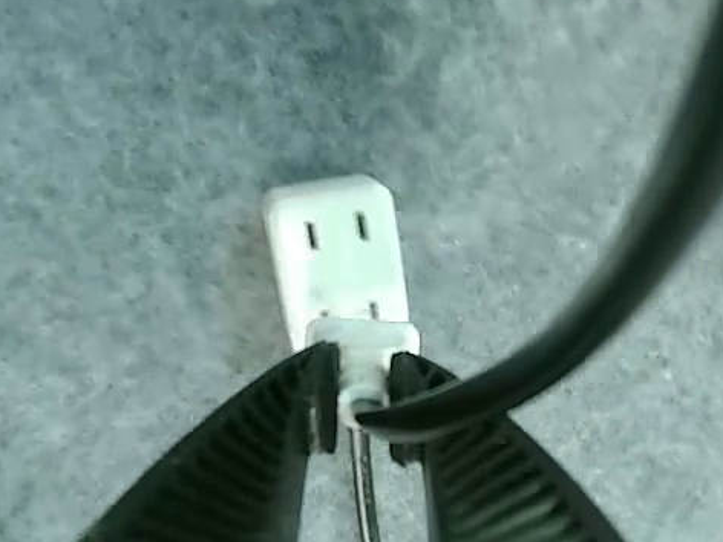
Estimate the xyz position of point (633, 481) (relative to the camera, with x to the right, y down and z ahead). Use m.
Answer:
(0.087, 0.068, 0.221)

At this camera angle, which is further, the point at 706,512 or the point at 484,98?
the point at 706,512

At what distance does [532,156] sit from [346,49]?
0.197 feet

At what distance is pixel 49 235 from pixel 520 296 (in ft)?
0.403

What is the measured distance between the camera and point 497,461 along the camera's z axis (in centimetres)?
9.6

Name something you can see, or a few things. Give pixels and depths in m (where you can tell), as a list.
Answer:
- small white plug [360, 342]
- white socket block [331, 244]: 0.165 m
- grey carpet [85, 52]: 0.158 m

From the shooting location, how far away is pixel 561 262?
0.654 feet

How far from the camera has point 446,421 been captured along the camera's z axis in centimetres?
10.5

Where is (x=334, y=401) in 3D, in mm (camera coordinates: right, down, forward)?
(-5, 22, 120)

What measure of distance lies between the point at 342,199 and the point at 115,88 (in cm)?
5.7

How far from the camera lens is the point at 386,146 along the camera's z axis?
179 millimetres

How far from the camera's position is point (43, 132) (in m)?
0.159

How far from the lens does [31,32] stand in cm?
15.4

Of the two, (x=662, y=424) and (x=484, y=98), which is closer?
(x=484, y=98)

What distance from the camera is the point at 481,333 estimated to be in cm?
19.7

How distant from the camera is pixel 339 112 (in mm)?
174

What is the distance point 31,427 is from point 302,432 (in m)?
0.092
